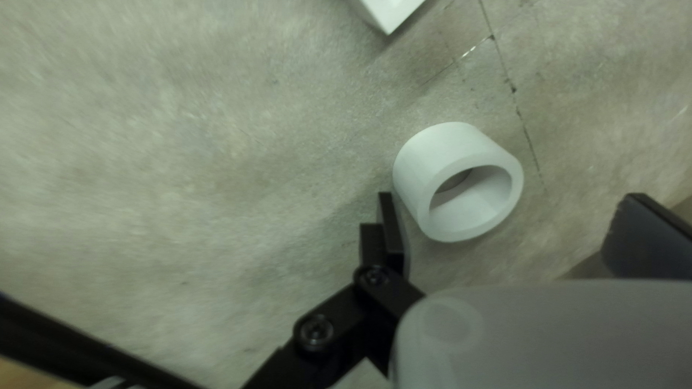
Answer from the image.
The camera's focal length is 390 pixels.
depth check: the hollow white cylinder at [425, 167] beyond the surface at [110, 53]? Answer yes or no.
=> Yes
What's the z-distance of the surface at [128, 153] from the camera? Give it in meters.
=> Approx. 0.194 meters
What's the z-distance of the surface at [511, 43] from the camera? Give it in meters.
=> Approx. 0.219 meters
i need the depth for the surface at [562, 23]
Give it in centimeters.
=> Approx. 22.1 centimeters
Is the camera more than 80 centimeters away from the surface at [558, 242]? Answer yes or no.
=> No
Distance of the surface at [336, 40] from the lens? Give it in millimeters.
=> Approx. 192 millimeters
